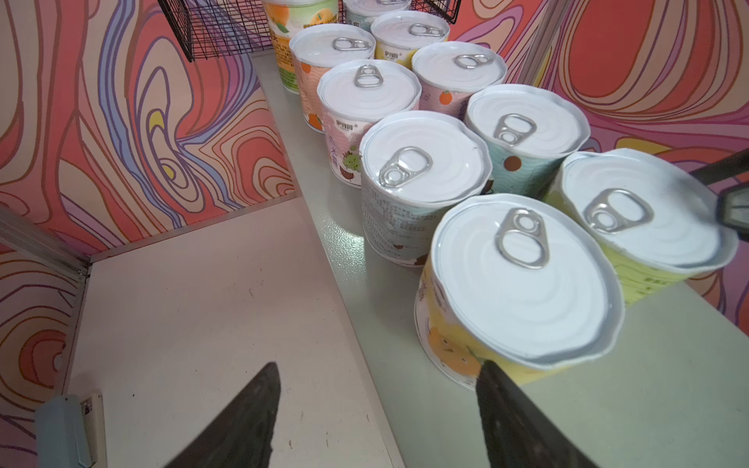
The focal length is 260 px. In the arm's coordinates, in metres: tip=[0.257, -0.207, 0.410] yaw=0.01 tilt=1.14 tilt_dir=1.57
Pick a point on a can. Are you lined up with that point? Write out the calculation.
Can: at (365, 90)
Going straight down, the gripper lands at: (371, 404)
Gap right in the image ~ -0.007 m
Gap up in the image ~ 0.176 m
Image right, in the arm's axes = (cos(yaw), sin(yaw)) = (cos(0.01), sin(0.01)) = (1.000, 0.010)
Image up, in the arm's axes = (-sin(yaw), cos(yaw)) = (-0.010, 1.000)
Move = gap right * image right + gap up * image up = -0.007 * (1.000, 0.010) + 0.176 * (-0.010, 1.000) = (-0.009, 0.176) m
New position = tip + move = (0.257, -0.207) + (-0.009, 0.176) = (0.248, -0.031) m
Distance to move = sqrt((-0.009)**2 + 0.176**2) = 0.176 m
Lined up (within 0.02 m)? 0.176 >= 0.02, so no
